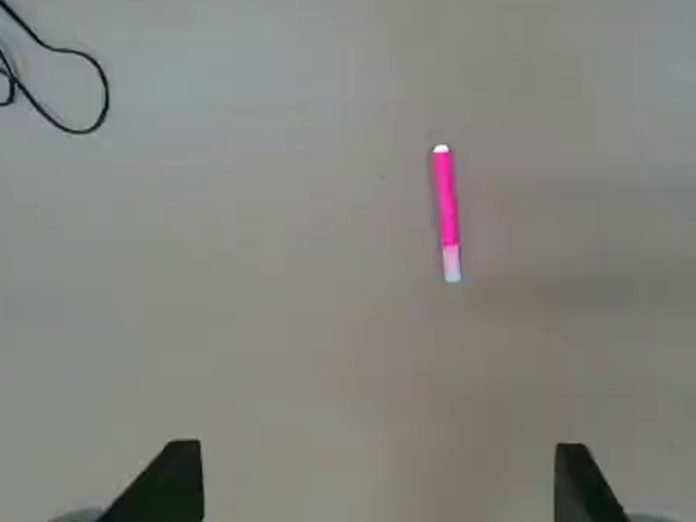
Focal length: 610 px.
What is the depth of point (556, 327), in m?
0.617
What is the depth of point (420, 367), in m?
0.626
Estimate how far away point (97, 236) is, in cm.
59.6
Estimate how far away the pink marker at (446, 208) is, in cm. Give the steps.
Physical size ~ 13.5 cm
Opposite edges: (441, 144), (453, 282)
Apparent size = sqrt((453 - 441)**2 + (282 - 144)**2) = 139 px
Distance = focal length * physical size / apparent size = 610 * 13.5 / 139 = 59.2 cm
